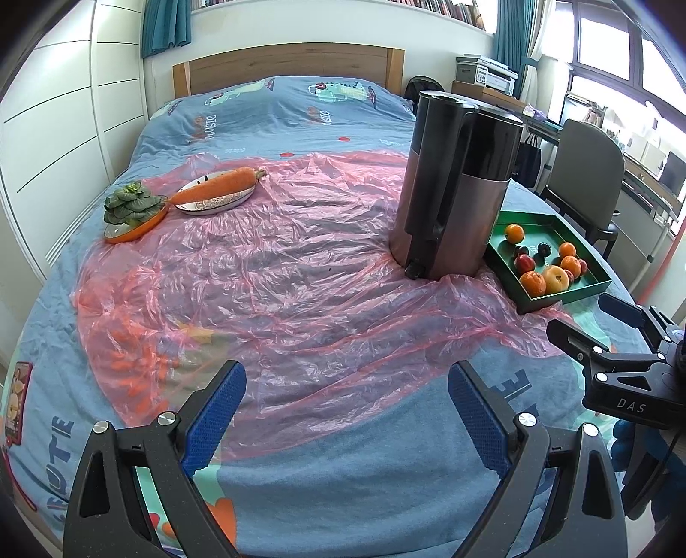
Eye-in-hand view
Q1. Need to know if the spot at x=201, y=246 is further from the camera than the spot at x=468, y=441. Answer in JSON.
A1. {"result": true}

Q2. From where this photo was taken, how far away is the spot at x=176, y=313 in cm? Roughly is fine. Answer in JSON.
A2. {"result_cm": 28}

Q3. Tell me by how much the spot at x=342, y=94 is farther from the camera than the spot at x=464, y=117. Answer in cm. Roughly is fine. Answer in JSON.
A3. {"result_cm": 91}

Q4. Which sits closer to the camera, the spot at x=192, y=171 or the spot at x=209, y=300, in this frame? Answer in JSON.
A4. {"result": "spot at x=209, y=300"}

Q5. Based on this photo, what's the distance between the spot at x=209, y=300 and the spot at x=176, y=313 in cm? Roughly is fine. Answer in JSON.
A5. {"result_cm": 5}

